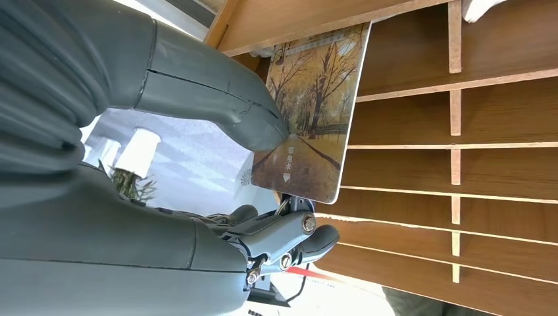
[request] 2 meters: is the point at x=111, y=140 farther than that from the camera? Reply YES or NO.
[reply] YES
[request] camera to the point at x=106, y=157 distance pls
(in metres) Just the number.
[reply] 3.31
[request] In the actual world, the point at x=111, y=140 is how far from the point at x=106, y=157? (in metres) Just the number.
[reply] 0.21
